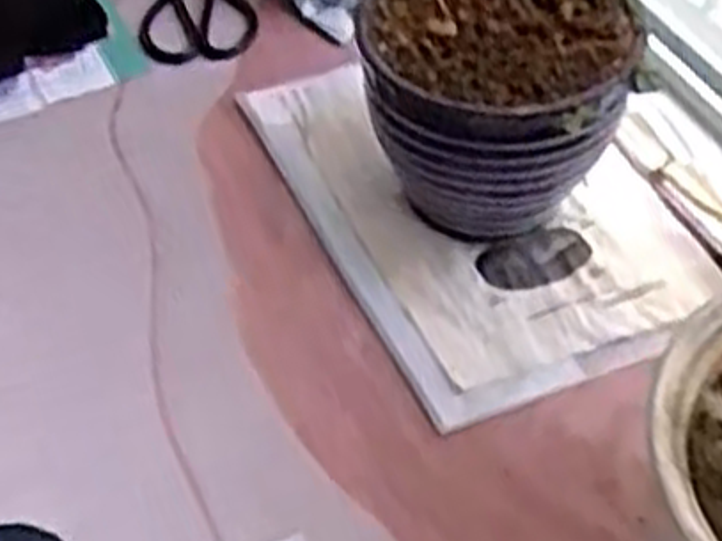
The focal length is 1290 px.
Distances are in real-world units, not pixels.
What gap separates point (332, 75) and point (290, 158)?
110mm

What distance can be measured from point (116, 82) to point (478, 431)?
0.454 meters

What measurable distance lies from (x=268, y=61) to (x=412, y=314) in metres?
0.294

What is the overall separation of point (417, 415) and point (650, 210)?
0.803 ft

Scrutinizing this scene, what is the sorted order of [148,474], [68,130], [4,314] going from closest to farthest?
[148,474], [4,314], [68,130]

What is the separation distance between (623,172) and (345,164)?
198 millimetres

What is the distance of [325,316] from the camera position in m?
0.866

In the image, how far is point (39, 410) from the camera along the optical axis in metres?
0.819

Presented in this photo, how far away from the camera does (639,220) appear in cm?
94.2

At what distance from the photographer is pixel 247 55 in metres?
1.070

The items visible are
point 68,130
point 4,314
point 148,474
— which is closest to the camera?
point 148,474

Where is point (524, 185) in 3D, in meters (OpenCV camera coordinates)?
(0.107, -0.057, 0.870)

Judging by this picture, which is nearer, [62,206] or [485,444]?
[485,444]

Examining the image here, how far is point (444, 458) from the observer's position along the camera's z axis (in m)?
0.815

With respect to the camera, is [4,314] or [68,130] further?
[68,130]

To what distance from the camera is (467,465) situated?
813 millimetres

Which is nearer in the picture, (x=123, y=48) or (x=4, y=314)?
(x=4, y=314)

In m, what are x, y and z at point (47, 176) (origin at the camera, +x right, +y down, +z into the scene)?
(-0.241, -0.072, 0.973)

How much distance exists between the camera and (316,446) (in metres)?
0.805

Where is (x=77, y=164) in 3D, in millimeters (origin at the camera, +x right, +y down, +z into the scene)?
(-218, -82, 978)

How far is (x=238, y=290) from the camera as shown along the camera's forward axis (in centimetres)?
88.8

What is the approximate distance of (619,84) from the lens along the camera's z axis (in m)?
0.816

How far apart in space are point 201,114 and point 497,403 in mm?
354
